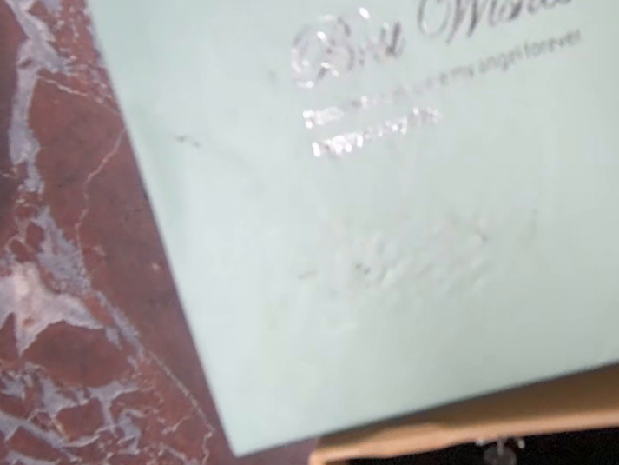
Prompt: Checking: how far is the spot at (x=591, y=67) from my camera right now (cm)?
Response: Estimated at 7cm.

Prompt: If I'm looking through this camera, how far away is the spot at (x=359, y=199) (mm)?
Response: Looks like 84mm.

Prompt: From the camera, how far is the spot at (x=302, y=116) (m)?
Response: It's 0.08m away.

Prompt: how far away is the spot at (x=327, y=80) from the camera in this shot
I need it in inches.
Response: I'd say 3in.

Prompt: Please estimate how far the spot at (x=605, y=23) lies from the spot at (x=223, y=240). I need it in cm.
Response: Close to 6cm.

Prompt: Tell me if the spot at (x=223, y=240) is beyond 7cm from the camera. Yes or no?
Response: Yes.

